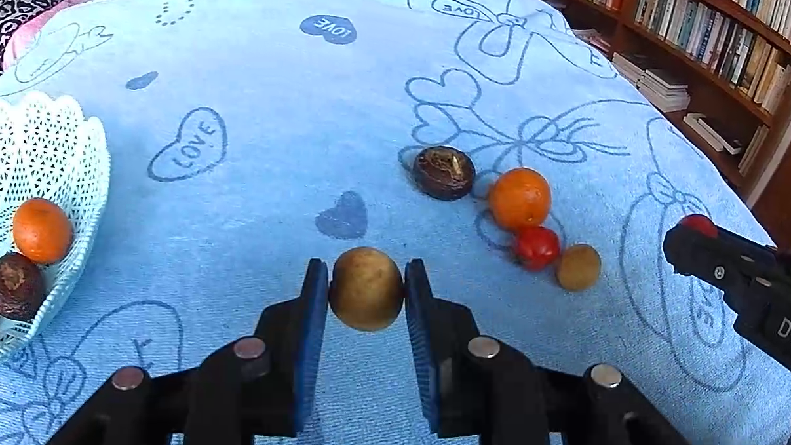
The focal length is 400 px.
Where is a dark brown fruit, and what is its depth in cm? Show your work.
Location: (445, 172)
Edge pixels: (414, 163), (472, 182)
Size in pixels = √((472 − 414)² + (182 − 163)²) = 61 px
Physical size ≈ 3.9 cm
Depth = focal length × physical size ÷ size in pixels = 400 × 3.9 ÷ 61 = 25.6 cm
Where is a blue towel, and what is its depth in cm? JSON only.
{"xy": [267, 110], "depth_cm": 31.2}
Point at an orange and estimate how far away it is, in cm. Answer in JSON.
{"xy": [521, 199], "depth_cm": 22.0}
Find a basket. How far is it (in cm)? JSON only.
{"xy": [48, 160], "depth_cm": 22.1}
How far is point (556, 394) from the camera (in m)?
0.065
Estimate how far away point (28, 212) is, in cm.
16.8
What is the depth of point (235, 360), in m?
0.072
